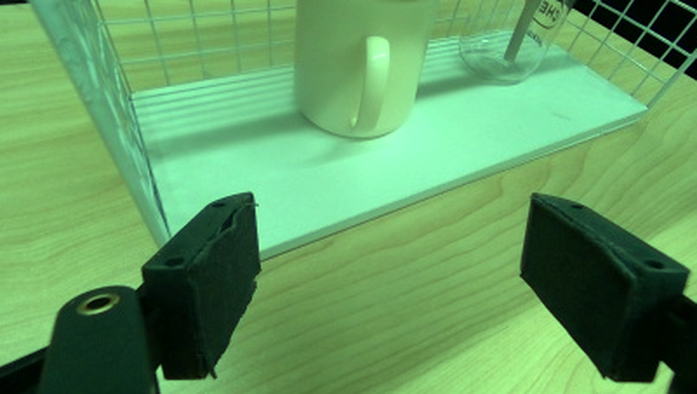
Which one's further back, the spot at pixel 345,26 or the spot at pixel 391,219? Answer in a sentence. Checking the spot at pixel 345,26 against the spot at pixel 391,219, the farther from the camera turns out to be the spot at pixel 391,219.
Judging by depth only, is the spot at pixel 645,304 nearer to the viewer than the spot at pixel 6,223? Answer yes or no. yes
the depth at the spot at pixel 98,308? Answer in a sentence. In this image, the depth of the spot at pixel 98,308 is roughly 64 mm.
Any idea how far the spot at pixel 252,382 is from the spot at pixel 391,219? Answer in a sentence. The actual distance between the spot at pixel 252,382 and the spot at pixel 391,219 is close to 119 mm.
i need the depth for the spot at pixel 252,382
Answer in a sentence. In camera coordinates, the spot at pixel 252,382 has a depth of 169 mm.
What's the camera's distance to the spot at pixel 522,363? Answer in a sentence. From where the picture was taken, the spot at pixel 522,363 is about 189 mm away.
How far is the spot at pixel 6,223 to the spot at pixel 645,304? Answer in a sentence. distance from the spot at pixel 6,223 to the spot at pixel 645,304 is roughly 270 mm
